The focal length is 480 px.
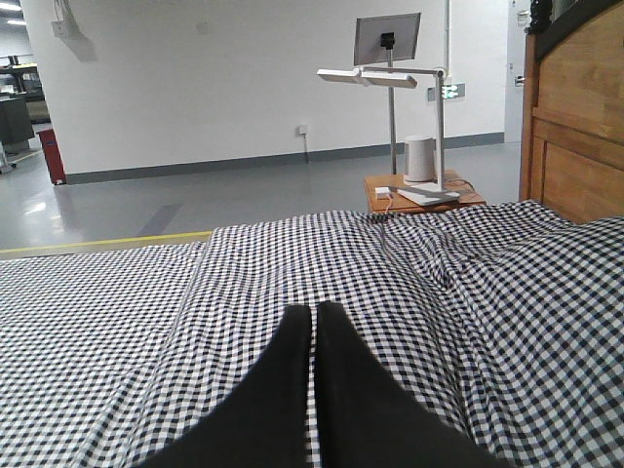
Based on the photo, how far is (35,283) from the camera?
138.9 centimetres

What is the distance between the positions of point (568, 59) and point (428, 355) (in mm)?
840

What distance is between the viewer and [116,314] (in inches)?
45.67

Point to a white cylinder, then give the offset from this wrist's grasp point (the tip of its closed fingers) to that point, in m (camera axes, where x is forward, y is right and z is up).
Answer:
(419, 159), offset (1.794, 0.431, 0.265)

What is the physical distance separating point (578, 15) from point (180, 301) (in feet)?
3.747

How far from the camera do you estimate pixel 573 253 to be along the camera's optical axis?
832 mm

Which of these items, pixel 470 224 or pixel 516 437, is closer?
pixel 516 437

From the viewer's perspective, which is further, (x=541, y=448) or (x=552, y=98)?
(x=552, y=98)

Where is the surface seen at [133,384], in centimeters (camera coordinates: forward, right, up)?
(89.0, -32.6, -30.5)

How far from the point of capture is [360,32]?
194.6 cm

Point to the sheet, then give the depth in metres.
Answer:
(409, 283), 1.003 metres

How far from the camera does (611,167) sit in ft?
3.452

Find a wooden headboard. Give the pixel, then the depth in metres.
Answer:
(575, 128), 1.174 metres

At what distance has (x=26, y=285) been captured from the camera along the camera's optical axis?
1388 millimetres

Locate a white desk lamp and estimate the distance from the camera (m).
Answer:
(390, 79), 1.368 m

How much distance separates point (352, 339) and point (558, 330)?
29.84 inches

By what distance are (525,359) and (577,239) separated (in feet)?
0.826

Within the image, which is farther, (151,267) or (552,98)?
(151,267)

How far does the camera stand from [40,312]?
3.969ft

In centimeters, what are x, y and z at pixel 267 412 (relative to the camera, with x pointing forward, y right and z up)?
(7.1, -0.6, -2.8)

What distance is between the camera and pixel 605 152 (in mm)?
1070
